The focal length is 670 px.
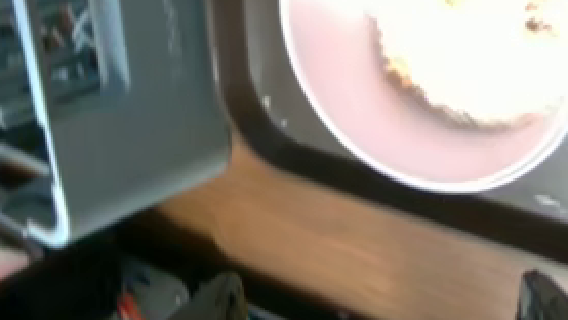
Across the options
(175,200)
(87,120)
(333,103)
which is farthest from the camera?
(175,200)

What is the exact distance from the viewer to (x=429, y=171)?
0.25 meters

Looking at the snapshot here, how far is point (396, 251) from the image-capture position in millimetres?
332

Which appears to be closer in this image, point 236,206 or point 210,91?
point 210,91

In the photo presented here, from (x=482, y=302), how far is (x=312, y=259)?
106 mm

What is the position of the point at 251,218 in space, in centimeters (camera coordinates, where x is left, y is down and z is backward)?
(1.8, 3.3, -40.4)

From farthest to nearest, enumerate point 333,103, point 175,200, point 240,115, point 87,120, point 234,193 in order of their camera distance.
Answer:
point 175,200 → point 234,193 → point 240,115 → point 87,120 → point 333,103

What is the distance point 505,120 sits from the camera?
240 millimetres

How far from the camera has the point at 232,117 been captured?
35.8 centimetres

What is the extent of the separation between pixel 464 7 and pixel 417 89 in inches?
1.65

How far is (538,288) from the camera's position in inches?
3.48

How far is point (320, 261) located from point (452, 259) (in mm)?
87

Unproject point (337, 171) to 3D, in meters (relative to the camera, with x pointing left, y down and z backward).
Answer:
(-0.027, 0.005, -0.333)

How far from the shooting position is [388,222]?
12.92 inches

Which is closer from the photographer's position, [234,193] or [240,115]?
[240,115]

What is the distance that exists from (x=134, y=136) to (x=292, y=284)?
128 mm

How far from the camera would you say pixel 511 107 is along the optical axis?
236 millimetres

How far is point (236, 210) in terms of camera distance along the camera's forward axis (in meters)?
0.41

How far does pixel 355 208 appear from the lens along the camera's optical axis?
0.34 meters

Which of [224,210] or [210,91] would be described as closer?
[210,91]

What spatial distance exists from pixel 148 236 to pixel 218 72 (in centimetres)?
18.1

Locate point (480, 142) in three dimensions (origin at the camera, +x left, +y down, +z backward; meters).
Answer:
(-0.074, -0.006, -0.244)

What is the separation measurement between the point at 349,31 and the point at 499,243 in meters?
0.11
